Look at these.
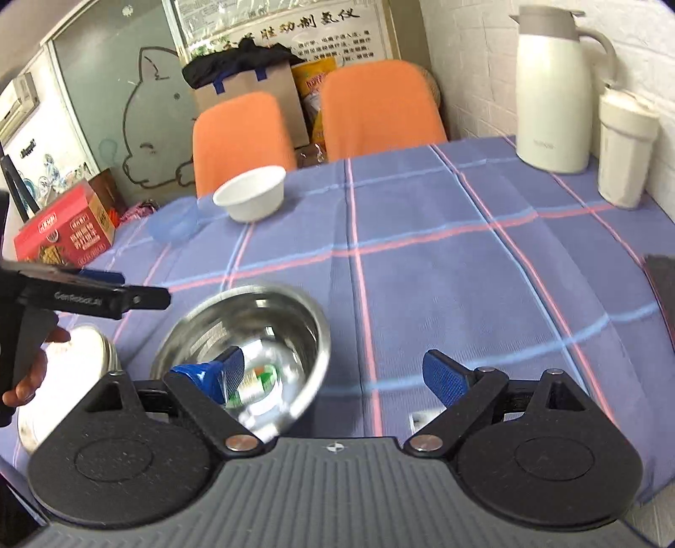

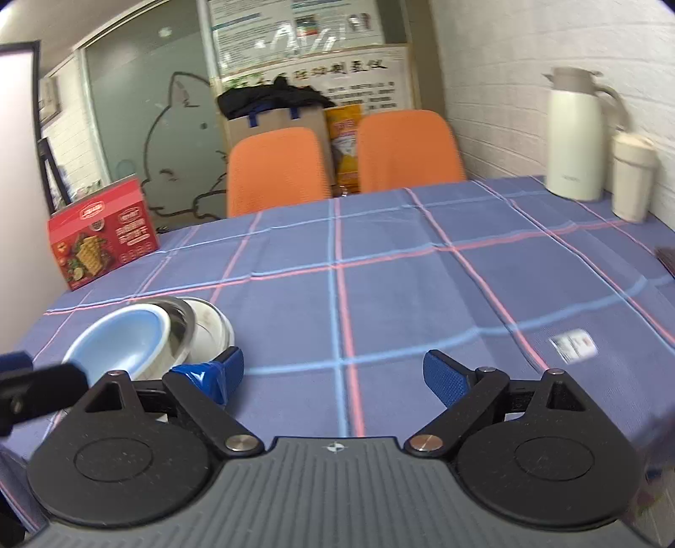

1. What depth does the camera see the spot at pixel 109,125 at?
1297 mm
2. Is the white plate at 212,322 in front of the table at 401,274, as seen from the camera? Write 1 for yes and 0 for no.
1
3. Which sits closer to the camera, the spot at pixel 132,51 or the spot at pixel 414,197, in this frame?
the spot at pixel 414,197
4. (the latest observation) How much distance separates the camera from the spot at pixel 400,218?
483 mm
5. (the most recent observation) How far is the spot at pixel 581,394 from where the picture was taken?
65 mm
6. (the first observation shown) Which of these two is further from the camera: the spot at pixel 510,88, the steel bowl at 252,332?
the spot at pixel 510,88
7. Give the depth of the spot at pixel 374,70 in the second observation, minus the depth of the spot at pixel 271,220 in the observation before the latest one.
791 mm
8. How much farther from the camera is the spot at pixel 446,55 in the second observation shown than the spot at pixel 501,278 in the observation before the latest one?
844 mm
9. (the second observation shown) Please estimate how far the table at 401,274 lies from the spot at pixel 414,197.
274 mm
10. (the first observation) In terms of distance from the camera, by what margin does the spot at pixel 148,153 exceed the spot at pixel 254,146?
505 mm
